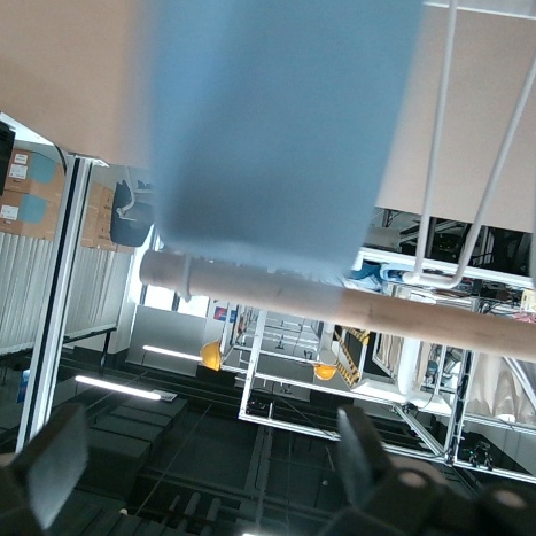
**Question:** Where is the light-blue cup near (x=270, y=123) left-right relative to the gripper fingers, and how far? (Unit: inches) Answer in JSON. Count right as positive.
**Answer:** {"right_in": 0.7}

